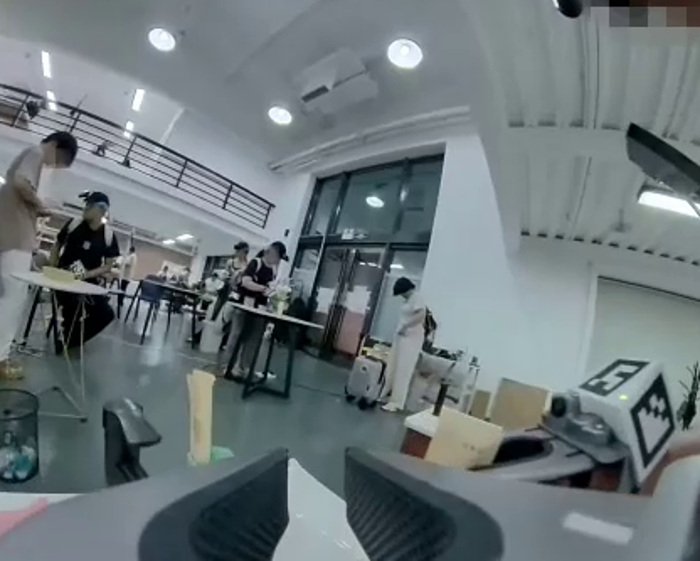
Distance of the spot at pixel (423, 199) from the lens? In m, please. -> 4.804 m
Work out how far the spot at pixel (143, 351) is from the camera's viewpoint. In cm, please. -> 206.7 cm
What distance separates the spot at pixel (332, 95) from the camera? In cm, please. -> 470.5 cm
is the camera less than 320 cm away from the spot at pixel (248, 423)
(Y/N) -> Y
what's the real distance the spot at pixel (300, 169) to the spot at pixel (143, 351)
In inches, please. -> 233.5 in
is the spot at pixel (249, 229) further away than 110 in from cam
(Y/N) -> Y
